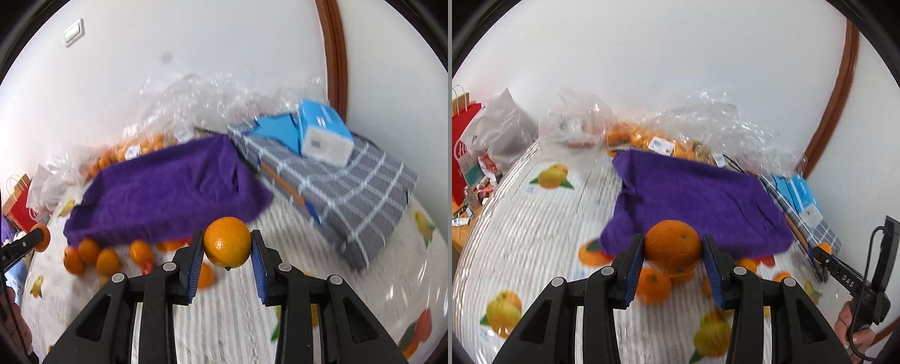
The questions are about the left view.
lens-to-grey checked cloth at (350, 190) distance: 20 centimetres
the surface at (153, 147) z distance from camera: 40 centimetres
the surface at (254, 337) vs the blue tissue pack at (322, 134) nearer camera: the surface at (254, 337)
